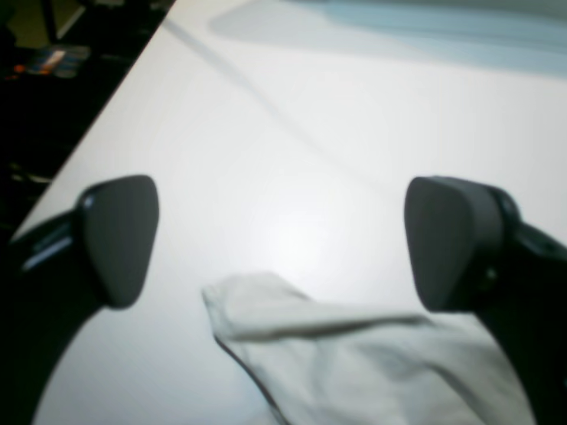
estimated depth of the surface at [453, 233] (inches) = 3
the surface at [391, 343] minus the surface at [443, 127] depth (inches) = -4
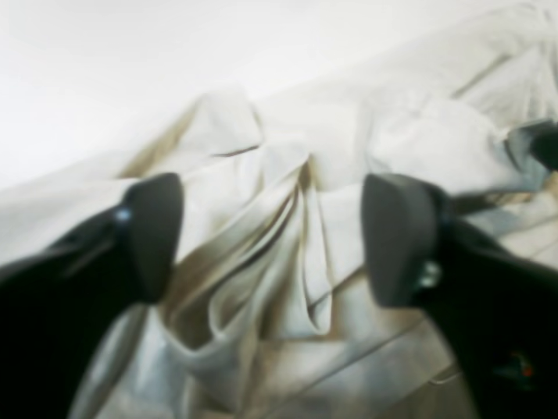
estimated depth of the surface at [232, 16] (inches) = 8
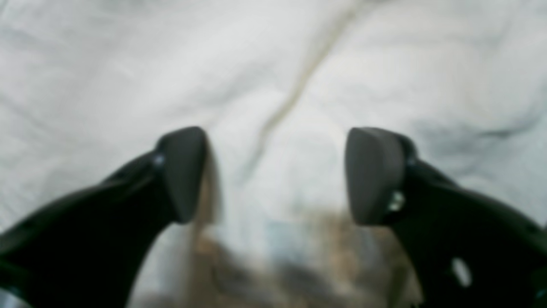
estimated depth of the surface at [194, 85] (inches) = 4
